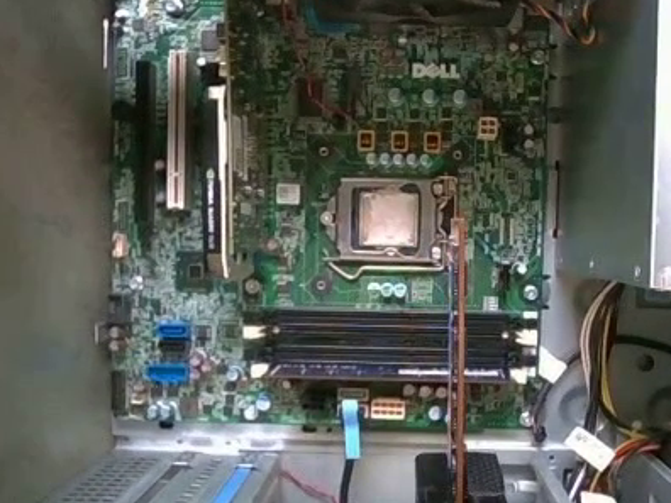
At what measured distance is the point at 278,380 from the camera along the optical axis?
38.7 centimetres

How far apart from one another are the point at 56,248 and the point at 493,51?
253mm

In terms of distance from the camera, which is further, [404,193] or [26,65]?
[404,193]

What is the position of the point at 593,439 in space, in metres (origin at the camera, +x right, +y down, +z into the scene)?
(0.138, 0.100, 0.343)

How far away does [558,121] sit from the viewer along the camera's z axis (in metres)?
0.375

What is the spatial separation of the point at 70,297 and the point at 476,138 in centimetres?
23.2

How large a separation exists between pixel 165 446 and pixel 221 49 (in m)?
0.231

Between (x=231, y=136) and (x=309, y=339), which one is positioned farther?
(x=309, y=339)

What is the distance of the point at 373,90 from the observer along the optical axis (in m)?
0.379

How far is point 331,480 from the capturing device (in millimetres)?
400

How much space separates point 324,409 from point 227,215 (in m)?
0.133

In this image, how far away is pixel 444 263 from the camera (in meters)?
0.373

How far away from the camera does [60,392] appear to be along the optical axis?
1.129 feet

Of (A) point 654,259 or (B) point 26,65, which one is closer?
(A) point 654,259

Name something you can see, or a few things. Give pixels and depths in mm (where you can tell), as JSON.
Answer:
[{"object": "motherboard", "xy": [334, 132], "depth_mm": 381}, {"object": "ram", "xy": [460, 336]}, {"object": "processor socket", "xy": [385, 219], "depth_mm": 374}]

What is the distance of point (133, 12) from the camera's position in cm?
39.2

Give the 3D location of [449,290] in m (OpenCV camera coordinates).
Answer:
(0.065, 0.022, 0.376)

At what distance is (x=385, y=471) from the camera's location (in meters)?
0.399
